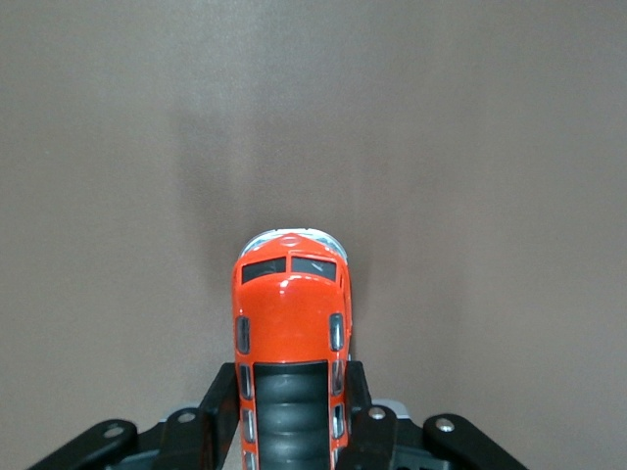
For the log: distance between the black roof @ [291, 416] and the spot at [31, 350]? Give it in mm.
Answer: 135 mm
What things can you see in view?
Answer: An orange toy vehicle, black gripper fingers and a plain greyish surface.
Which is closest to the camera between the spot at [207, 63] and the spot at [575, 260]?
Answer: The spot at [207, 63]
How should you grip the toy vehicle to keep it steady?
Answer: Gently, by its two long sides
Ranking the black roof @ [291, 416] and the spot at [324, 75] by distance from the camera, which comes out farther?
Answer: The spot at [324, 75]
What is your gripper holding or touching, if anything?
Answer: An orange toy vehicle
